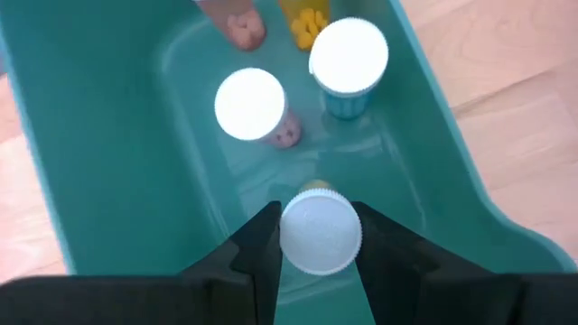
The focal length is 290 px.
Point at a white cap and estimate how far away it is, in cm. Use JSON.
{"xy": [321, 234], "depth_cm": 9.1}
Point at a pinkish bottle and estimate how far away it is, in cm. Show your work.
Location: (254, 107)
Opposite edges: (234, 72), (269, 142)
Span in the image = sqrt((269 - 234)^2 + (142 - 72)^2) = 78 px
True span ≈ 2.8 cm
Depth = focal length * true span / span in the image = 290 * 2.8 / 78 = 10.4 cm
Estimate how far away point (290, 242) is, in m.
0.092
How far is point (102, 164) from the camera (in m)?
0.124
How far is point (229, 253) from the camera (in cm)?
6.7
